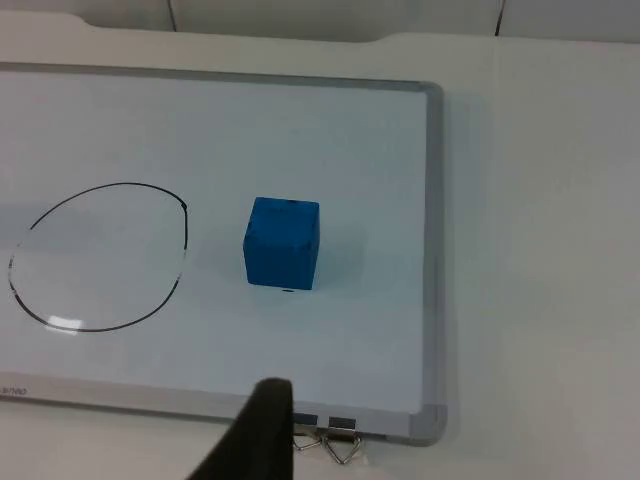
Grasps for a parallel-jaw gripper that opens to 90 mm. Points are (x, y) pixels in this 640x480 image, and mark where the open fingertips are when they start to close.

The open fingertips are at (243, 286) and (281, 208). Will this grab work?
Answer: Yes

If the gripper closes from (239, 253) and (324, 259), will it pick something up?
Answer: Yes

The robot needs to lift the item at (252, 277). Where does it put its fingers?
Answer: [[239, 242], [330, 253]]

